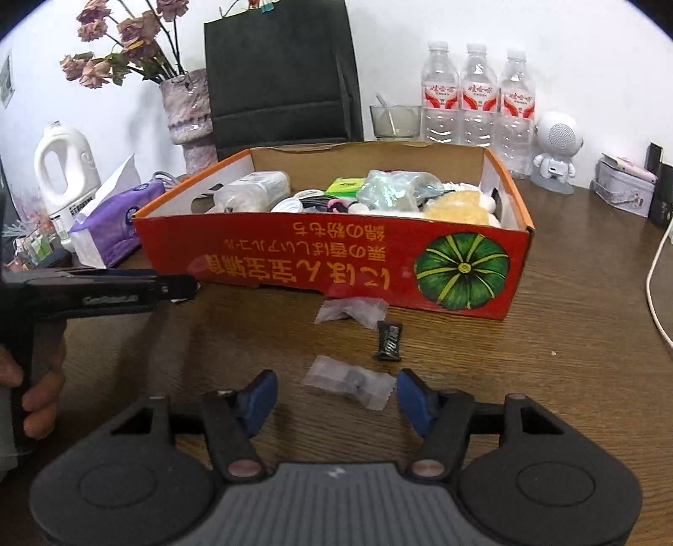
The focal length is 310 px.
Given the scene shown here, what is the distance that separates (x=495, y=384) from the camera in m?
0.161

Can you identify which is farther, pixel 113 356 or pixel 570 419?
pixel 113 356

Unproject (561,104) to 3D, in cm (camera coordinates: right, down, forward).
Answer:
(38.0, -33.9, 34.8)

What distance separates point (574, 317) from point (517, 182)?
0.327 m

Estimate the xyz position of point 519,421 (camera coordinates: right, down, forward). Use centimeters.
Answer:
(4.9, 3.2, 7.0)

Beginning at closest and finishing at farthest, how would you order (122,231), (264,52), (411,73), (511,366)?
(511,366), (122,231), (264,52), (411,73)

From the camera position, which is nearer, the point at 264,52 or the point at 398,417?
the point at 398,417

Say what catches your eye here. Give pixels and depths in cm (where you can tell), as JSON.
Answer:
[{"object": "white cord", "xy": [648, 285]}, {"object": "white robot-shaped speaker", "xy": [555, 147], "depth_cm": 35.7}, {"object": "clear sachet", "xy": [349, 380]}, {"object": "red cardboard box", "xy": [337, 261], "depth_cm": 20.5}, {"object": "tin", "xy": [625, 191]}]

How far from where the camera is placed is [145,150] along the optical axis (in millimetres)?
705

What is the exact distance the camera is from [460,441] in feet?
0.214

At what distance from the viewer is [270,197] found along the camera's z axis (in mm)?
352

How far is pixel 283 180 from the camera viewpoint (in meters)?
0.375

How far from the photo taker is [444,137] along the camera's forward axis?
1.444 ft

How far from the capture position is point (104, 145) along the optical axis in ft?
2.415

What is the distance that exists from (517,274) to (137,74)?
0.977m

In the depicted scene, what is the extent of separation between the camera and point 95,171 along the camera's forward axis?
39.5 cm

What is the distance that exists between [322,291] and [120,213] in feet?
0.977

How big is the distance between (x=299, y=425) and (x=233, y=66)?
54.7 cm
